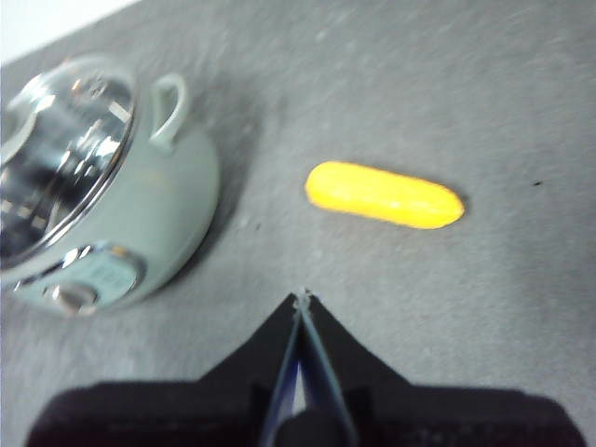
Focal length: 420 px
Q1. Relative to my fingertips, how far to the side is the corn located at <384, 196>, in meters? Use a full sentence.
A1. To be in line with the corn located at <384, 196>, the fingertips should slide 0.064 meters right.

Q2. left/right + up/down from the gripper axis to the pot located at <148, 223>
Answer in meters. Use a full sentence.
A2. The sideways and vertical offset from the gripper's axis to the pot located at <148, 223> is 0.135 meters left and 0.060 meters down.

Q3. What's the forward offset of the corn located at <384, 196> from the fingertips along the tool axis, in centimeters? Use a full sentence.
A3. Measured along the approach axis, the fingertips are short of the corn located at <384, 196> by 20.6 centimeters.

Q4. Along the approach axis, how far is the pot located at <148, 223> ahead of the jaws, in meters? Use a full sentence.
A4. Along where the gripper points, the separation between its tips and the pot located at <148, 223> is 0.223 meters.

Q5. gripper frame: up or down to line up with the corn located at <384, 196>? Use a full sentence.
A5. In gripper coordinates, pointing straight at the corn located at <384, 196> requires the gripper to move down.

